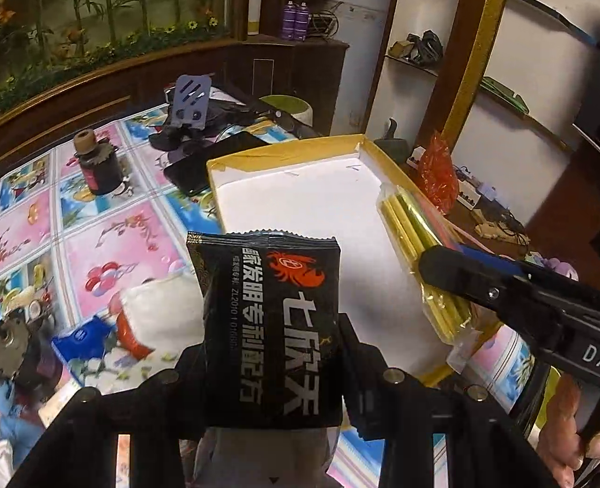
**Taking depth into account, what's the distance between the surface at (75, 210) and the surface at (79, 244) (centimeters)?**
7.5 centimeters

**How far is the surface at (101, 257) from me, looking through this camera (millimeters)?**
271 millimeters

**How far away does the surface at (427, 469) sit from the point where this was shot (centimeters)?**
4.5 centimeters

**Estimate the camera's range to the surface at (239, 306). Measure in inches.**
3.7 inches

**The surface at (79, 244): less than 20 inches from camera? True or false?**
true

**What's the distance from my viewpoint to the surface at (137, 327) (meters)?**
0.197 meters

